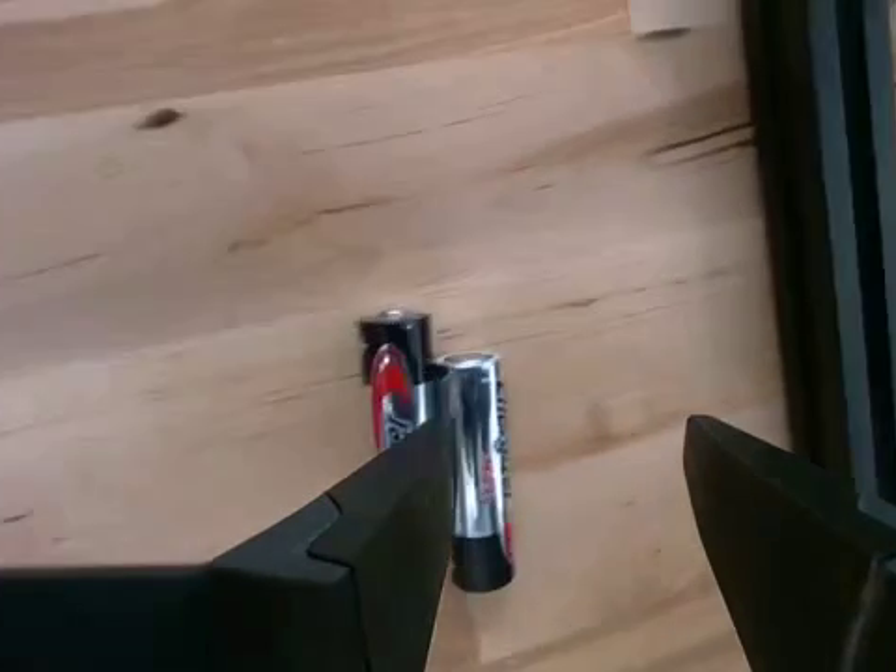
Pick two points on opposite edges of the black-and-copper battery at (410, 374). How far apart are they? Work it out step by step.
True size ≈ 1.5 cm
Opposite edges: (366, 383), (437, 369)
Size in the image = √((437 - 366)² + (383 - 369)²) = 72 px
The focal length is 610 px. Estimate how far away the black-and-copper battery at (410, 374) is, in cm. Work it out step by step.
Distance = focal length · true size / size in the image = 610 · 1.5 / 72 = 12.7 cm
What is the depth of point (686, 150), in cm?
13.7
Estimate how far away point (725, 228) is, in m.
0.143
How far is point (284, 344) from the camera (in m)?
0.124
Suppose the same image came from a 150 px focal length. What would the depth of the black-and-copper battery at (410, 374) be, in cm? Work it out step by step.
Distance = focal length · true size / size in the image = 150 · 1.5 / 72 = 3.1 cm
